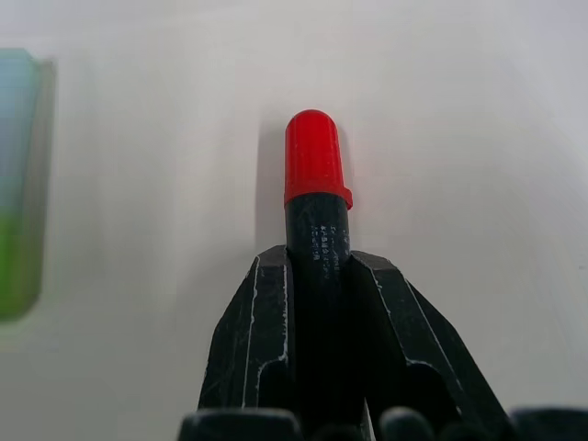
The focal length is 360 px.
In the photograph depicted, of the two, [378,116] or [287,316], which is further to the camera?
[378,116]

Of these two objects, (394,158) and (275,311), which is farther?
(394,158)

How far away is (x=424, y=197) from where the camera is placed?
12.4cm

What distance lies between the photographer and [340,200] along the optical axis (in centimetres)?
9.9

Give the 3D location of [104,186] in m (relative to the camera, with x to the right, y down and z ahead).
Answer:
(-0.068, -0.013, 0.132)

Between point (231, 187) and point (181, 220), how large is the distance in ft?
0.067

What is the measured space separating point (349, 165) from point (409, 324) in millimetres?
77

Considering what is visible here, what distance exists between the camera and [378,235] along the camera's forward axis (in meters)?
0.118

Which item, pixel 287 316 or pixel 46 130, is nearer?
pixel 287 316

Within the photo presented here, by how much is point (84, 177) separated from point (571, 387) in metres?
0.168

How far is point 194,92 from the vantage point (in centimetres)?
15.0

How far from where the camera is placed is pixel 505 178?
0.127 m

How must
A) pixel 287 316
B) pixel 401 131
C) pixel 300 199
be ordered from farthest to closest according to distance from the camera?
pixel 401 131 → pixel 300 199 → pixel 287 316

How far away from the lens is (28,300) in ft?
0.374

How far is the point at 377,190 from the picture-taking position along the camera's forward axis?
12.5cm

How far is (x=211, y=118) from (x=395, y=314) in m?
0.110

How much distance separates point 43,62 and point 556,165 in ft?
0.710

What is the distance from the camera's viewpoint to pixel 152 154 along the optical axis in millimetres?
137

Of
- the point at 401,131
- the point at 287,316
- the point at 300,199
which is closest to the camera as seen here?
the point at 287,316

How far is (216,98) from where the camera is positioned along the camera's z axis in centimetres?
14.8

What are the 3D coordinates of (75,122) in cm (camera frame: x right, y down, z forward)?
(-8.7, -4.0, 14.5)

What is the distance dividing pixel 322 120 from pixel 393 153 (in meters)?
0.032

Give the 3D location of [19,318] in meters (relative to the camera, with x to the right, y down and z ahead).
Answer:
(-0.085, 0.031, 0.112)
